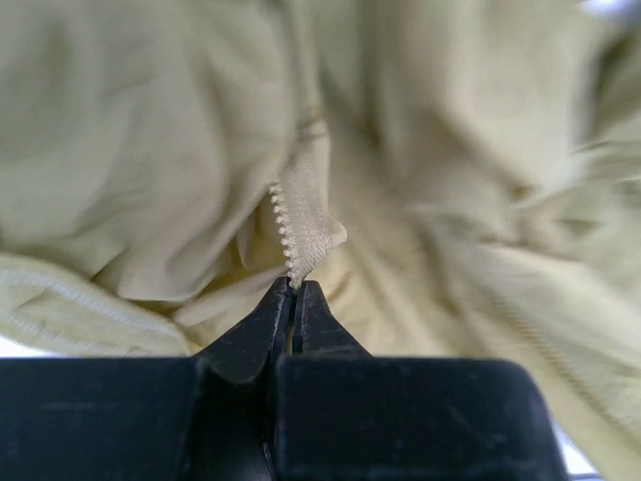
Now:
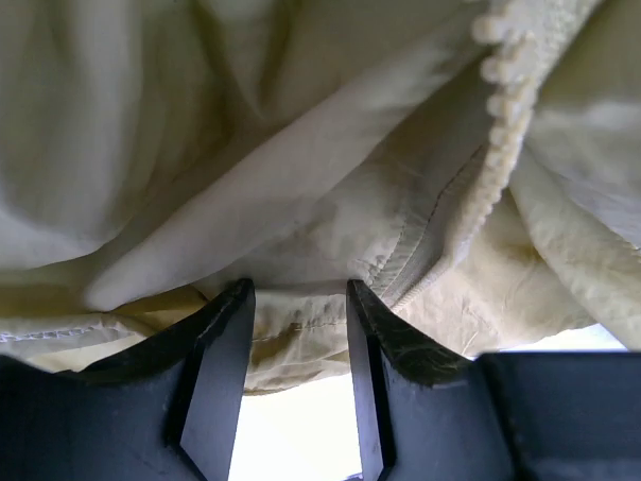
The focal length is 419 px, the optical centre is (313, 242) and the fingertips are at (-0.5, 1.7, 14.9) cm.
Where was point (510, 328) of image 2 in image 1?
[438, 349]
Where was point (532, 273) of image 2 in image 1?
[457, 323]
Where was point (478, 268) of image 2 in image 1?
[423, 313]
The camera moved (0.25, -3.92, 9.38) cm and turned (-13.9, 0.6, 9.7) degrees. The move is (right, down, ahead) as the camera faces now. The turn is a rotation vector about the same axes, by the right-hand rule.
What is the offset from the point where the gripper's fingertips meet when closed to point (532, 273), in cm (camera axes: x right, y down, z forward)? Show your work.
Same point in image 1: (457, 323)
Lens distortion: small
Corrected for the turn = (457, 323) rotated by (13.9, -0.6, -9.7) degrees = (454, 196)
Disparity in x = 454 - 532 = -78 px
Pixels from centre = 454 - 313 = 141 px
Depth = (focal length * move right - pixels from centre * move ahead) / disparity = (419 * 0.25 - 141 * 9.38) / (-78) = (104.75 - 1322.58) / (-78) = -1217.83 / (-78) = 15.6 cm
Right of the camera = (x - centre x) * depth / focal length = (532 - 313) * 15.6 / 419 = 8.2 cm
Down from the camera = (y - centre y) * depth / focal length = (273 - 242) * 15.6 / 419 = 1.2 cm
Offset = (right, down, depth) - fingertips = (8.2, 1.2, 15.6) - (-0.5, 1.7, 14.9) = (8.7, -0.5, 0.7) cm
Would closing now pinch that exact spot? no
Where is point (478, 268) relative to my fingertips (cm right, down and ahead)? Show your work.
Same point in image 1: (423, 313)
Lens distortion: small
Corrected for the turn = (423, 313) rotated by (13.9, -0.6, -9.7) degrees = (419, 192)
Disparity in y = 192 - 268 = -76 px
Pixels from centre = 192 - 242 = -50 px
Depth = (focal length * move down - pixels from centre * move ahead) / disparity = (419 * (-3.92) - (-50) * 9.38) / (-76) = (-1642.48 - (-469)) / (-76) = -1173.48 / (-76) = 15.4 cm
Right of the camera = (x - centre x) * depth / focal length = (478 - 313) * 15.4 / 419 = 6.1 cm
Down from the camera = (y - centre y) * depth / focal length = (268 - 242) * 15.4 / 419 = 1.0 cm
Offset = (right, down, depth) - fingertips = (6.1, 1.0, 15.4) - (-0.5, 1.7, 14.9) = (6.6, -0.7, 0.5) cm
Would closing now pinch that exact spot? no
